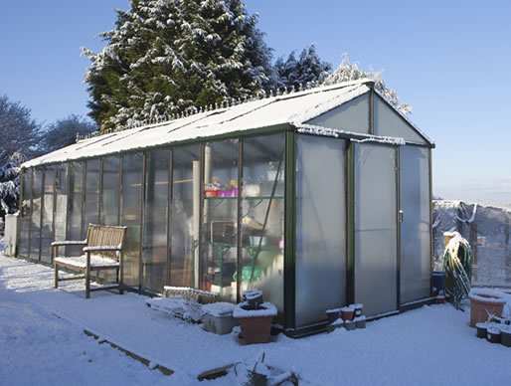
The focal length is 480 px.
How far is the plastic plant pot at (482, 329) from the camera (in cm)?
480.9
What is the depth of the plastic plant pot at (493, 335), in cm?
466.8
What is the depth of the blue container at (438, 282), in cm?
652.7
